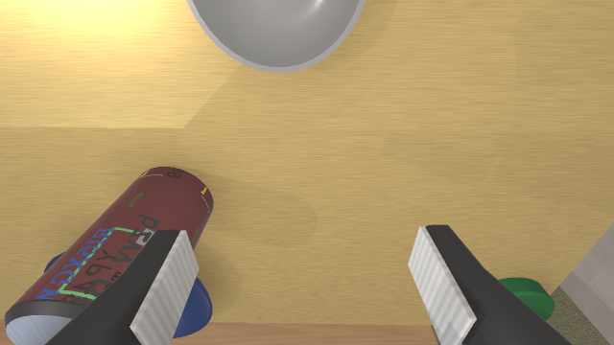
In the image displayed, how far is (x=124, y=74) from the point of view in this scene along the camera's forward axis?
0.177 meters

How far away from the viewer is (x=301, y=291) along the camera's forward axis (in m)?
0.311

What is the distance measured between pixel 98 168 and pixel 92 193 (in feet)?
0.102

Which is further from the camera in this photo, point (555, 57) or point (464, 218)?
point (464, 218)

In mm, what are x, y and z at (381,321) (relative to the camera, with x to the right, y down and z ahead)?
(98, 196, 345)

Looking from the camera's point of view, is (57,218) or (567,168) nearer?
(567,168)

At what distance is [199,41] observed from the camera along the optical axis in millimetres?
166

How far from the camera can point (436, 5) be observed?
0.504ft

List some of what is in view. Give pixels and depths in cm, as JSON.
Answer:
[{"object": "can", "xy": [109, 250], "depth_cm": 14.2}]

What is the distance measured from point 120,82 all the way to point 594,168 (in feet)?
1.204

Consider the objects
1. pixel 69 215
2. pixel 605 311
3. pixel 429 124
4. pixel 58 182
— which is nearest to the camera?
pixel 429 124

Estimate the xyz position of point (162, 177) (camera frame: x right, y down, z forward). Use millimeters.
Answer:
(-110, 4, 200)

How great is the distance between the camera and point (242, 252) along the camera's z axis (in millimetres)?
274

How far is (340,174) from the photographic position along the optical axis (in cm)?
21.9

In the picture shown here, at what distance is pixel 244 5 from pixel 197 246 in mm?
224

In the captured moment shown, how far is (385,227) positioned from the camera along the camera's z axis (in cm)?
25.2

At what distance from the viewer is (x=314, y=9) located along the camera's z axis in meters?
0.151

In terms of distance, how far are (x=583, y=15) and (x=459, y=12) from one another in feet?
0.242
